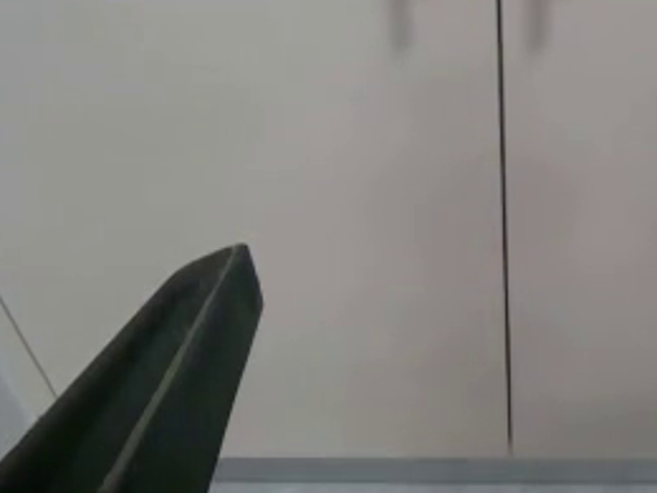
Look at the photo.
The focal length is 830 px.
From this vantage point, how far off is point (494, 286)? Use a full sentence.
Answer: Looking through the camera, point (494, 286) is about 63.5 cm away.
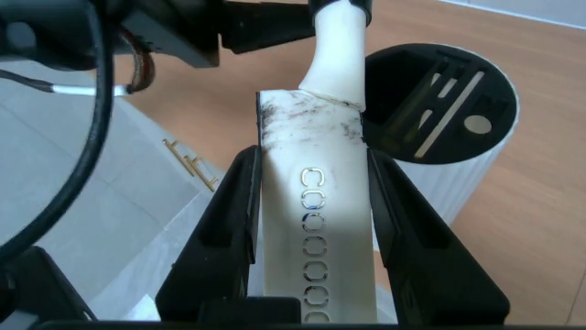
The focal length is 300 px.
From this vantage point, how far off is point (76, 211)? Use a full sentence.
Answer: Looking through the camera, point (76, 211) is about 98.9 cm away.
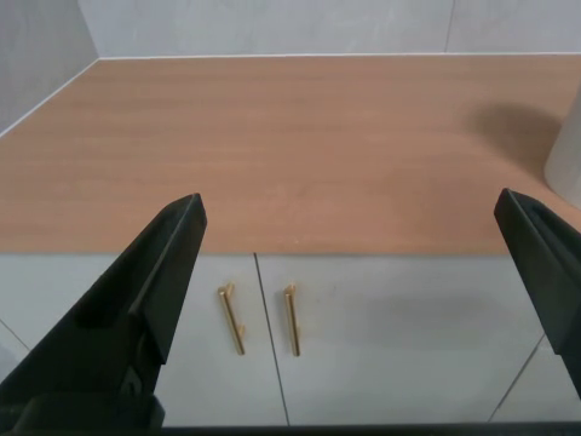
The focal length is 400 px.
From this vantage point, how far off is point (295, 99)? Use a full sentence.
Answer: Looking through the camera, point (295, 99) is about 72.2 cm away.
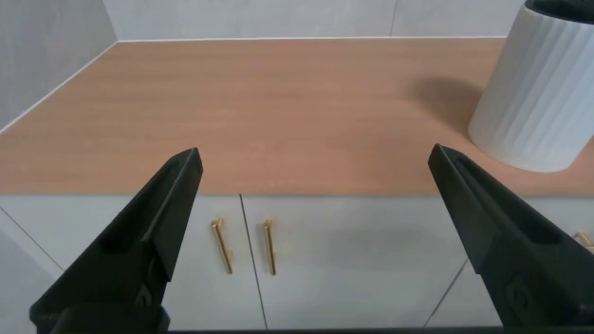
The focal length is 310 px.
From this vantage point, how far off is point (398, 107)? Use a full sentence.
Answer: Looking through the camera, point (398, 107) is about 59.5 cm away.
